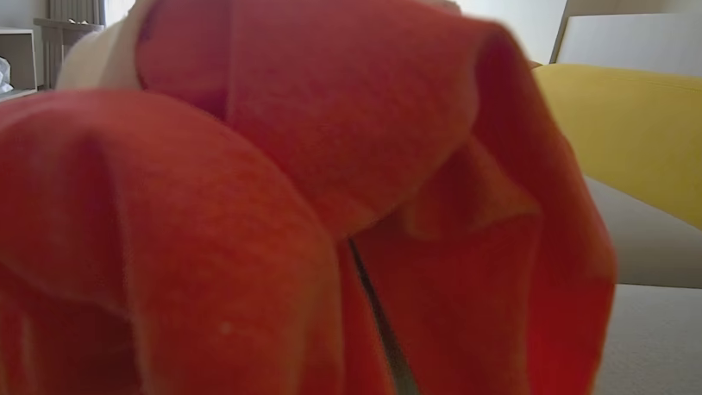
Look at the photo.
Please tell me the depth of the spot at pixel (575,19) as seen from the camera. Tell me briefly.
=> Close to 1.86m.
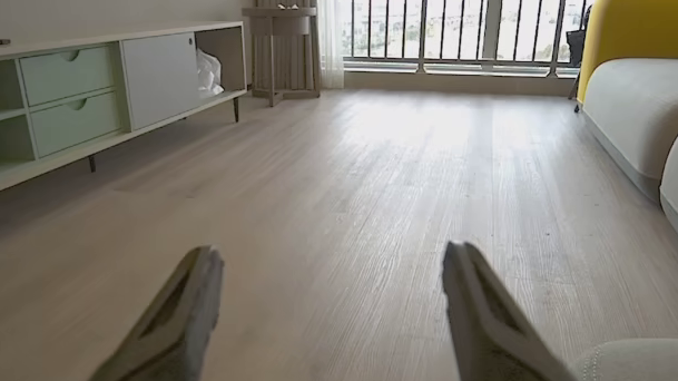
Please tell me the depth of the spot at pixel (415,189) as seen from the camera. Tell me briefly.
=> Close to 1.80m.
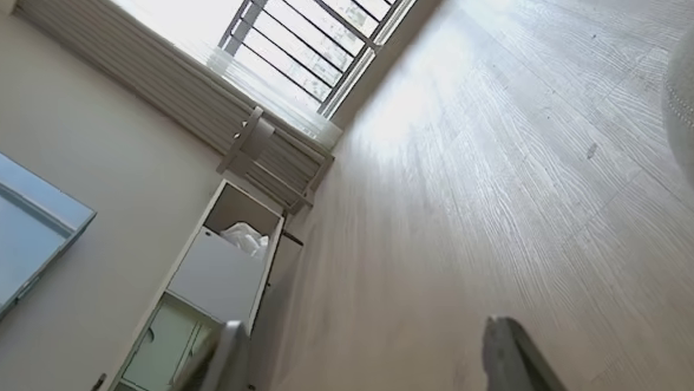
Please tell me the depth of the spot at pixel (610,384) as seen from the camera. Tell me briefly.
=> Close to 0.73m.
